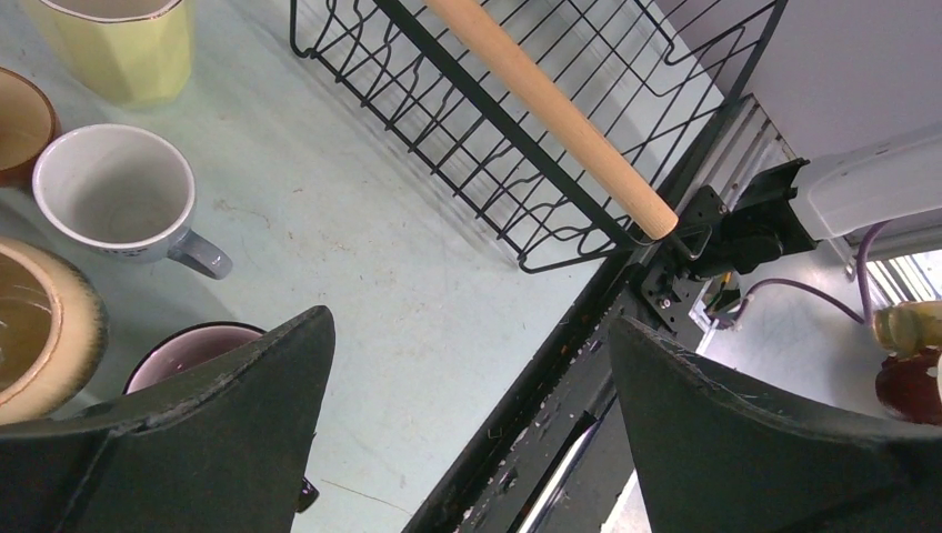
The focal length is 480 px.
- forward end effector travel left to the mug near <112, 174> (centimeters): 14.1
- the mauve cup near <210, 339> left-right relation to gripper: left
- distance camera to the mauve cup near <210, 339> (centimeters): 25.8
